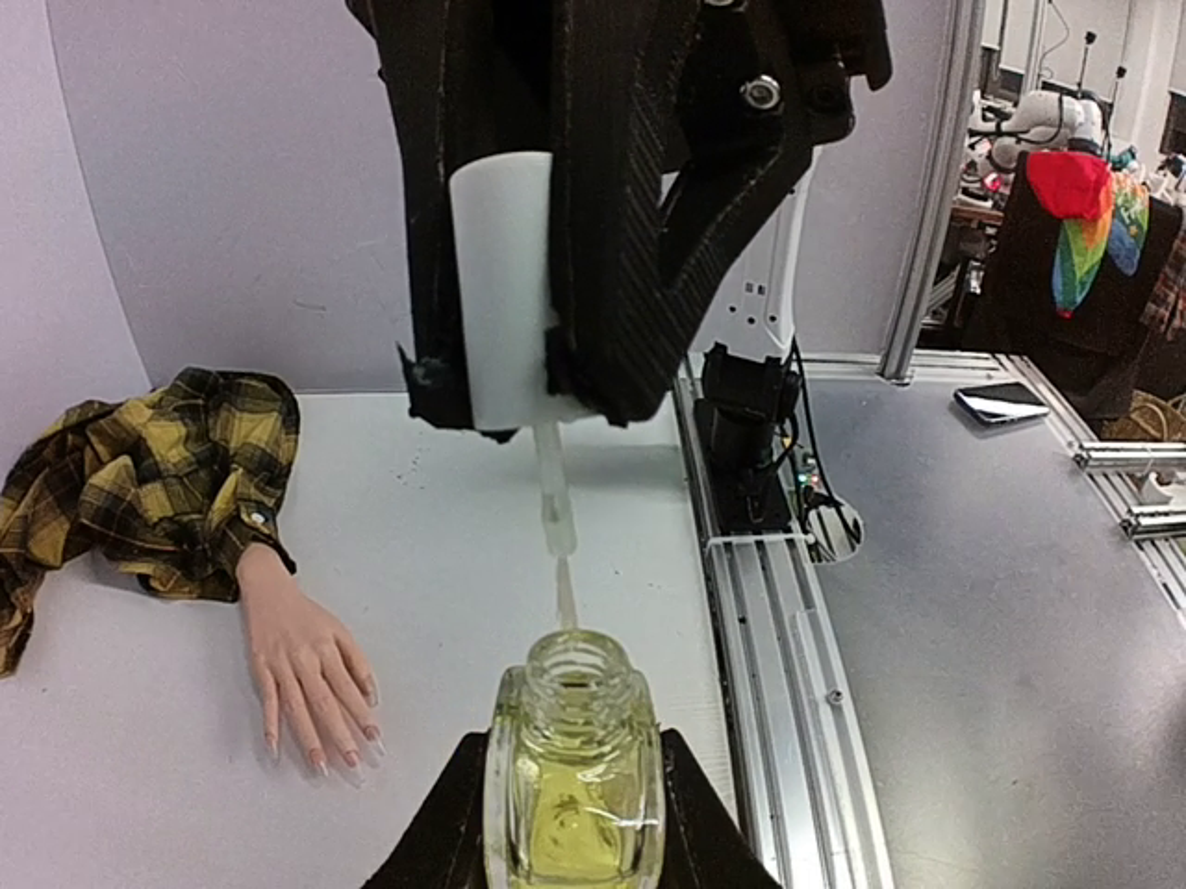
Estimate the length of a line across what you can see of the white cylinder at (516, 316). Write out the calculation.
Actual size: about 3.0 cm
Edges: (493, 155), (532, 425)
Size in pixels = sqrt((532 - 493)^2 + (425 - 155)^2) = 273 px
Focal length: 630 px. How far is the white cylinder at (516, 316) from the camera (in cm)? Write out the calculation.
Depth = focal length * actual size / size in pixels = 630 * 3.0 / 273 = 6.9 cm
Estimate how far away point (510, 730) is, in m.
0.080
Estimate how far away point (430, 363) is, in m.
0.070
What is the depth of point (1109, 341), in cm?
109.4
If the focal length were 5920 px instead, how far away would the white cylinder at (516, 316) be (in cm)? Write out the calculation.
Depth = focal length * actual size / size in pixels = 5920 * 3.0 / 273 = 65.1 cm
